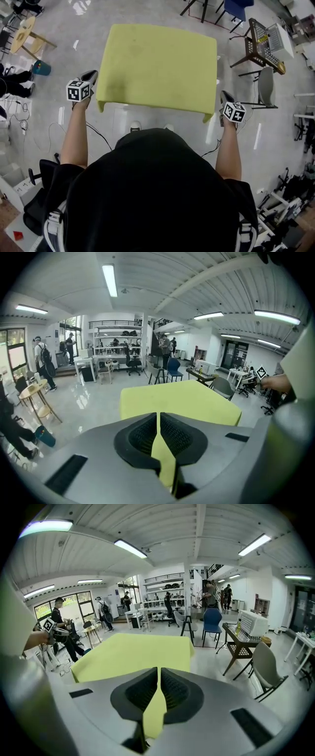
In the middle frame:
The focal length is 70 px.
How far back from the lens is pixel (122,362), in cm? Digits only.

378.4

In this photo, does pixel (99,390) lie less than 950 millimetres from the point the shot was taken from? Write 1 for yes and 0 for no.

0

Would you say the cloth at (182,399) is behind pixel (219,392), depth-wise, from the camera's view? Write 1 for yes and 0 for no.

0

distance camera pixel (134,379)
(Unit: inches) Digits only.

111.1

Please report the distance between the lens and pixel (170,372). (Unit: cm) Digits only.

241.5

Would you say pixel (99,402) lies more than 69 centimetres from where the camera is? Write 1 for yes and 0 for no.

1

